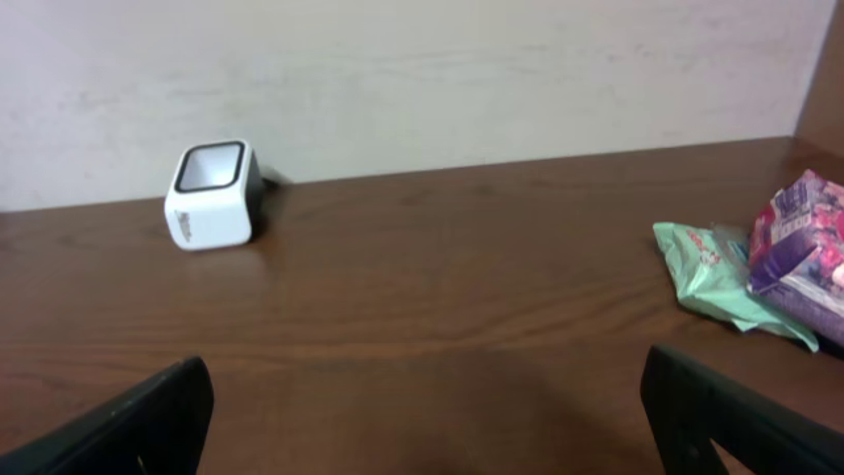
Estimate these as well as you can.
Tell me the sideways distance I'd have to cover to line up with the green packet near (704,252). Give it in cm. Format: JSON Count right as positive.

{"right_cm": 22.9}

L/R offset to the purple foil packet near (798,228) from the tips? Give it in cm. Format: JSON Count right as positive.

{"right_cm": 25.8}

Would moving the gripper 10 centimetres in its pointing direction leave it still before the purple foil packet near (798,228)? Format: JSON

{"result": true}

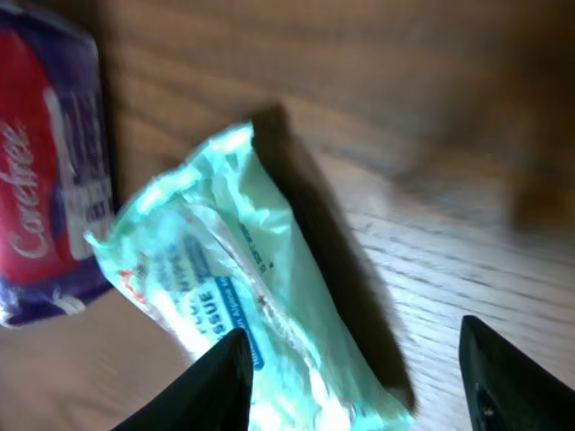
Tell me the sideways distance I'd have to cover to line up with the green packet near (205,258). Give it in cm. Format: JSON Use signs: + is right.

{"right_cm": -4.3}

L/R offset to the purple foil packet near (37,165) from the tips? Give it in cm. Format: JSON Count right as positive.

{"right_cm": -11.6}

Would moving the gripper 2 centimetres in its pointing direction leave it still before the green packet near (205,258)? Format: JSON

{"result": true}

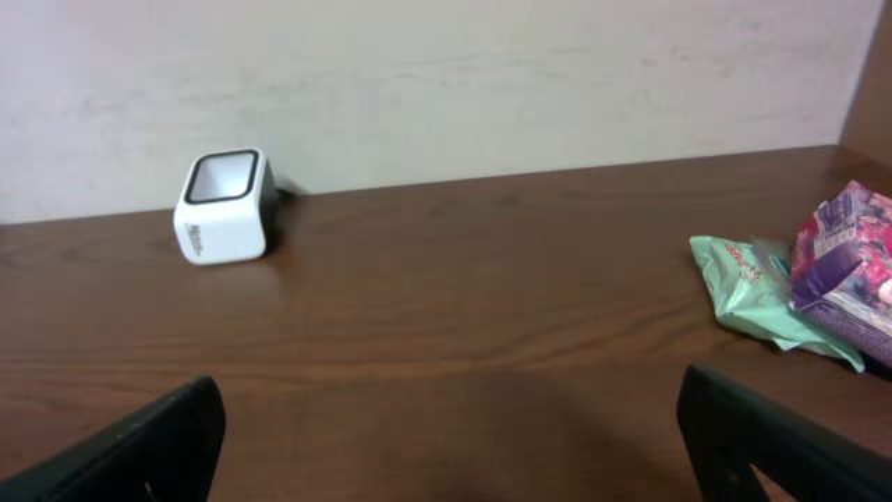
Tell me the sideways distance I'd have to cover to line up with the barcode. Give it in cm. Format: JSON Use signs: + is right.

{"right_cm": 25.9}

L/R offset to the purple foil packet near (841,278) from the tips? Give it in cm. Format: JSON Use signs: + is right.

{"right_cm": 24.3}

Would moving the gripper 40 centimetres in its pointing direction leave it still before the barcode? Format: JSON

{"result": false}

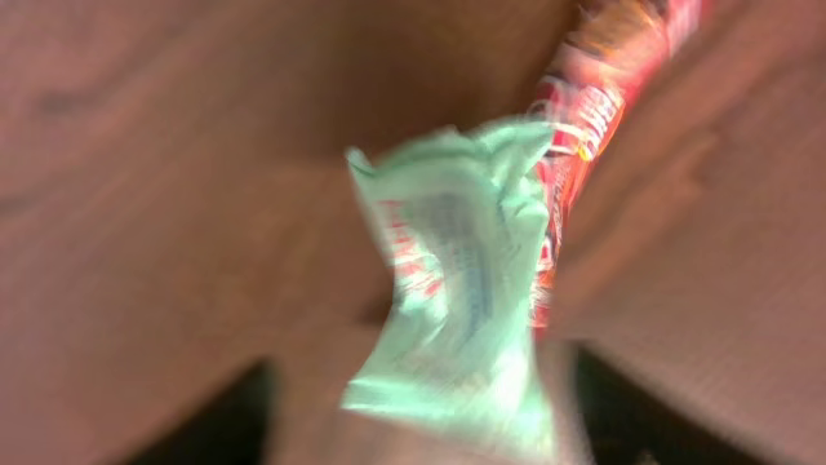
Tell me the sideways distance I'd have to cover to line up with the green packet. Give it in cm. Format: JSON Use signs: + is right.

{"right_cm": 1.4}

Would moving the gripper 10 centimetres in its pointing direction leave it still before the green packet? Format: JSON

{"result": false}

